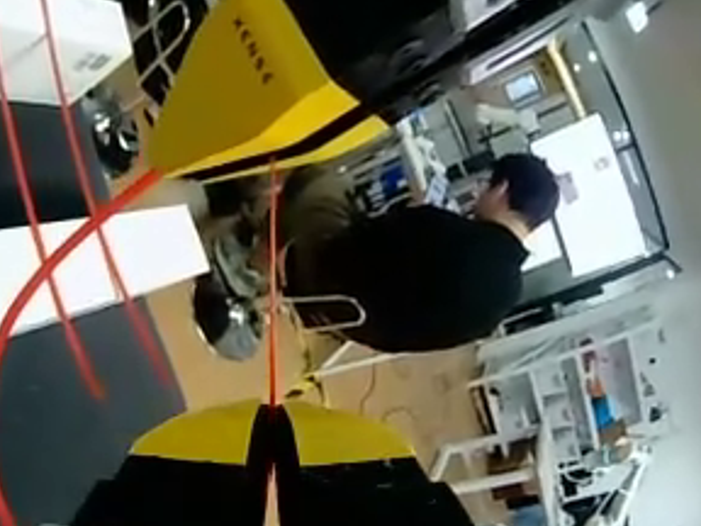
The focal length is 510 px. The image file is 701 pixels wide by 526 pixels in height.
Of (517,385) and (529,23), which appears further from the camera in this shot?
(517,385)

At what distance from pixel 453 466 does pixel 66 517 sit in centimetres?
348.5

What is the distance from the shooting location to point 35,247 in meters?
0.277

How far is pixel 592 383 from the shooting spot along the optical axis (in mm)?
4120

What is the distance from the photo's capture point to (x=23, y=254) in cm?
26.8

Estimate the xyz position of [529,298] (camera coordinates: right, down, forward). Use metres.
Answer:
(2.113, 0.462, 5.812)

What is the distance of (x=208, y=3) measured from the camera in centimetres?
104.3

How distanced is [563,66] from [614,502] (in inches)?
182.36

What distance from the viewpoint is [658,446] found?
4011mm

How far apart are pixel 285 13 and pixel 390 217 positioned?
134.8 centimetres

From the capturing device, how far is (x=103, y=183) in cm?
47.8

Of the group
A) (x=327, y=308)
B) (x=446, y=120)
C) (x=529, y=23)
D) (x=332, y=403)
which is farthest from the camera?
(x=446, y=120)

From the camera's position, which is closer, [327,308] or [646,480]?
[327,308]

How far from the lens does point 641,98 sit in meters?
4.510

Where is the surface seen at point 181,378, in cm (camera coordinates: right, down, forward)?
(-51.5, 37.5, 152.2)

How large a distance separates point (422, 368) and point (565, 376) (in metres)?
1.639

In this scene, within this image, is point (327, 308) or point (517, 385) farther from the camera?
point (517, 385)

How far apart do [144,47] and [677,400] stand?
491.3 centimetres

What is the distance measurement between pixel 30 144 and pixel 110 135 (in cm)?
123.3

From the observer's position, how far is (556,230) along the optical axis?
208.3cm

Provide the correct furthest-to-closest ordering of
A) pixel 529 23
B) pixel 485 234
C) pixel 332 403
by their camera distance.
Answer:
pixel 332 403
pixel 485 234
pixel 529 23

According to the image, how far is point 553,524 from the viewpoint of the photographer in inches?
99.86

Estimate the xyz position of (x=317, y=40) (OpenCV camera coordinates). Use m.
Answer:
(-0.005, -0.035, 0.075)
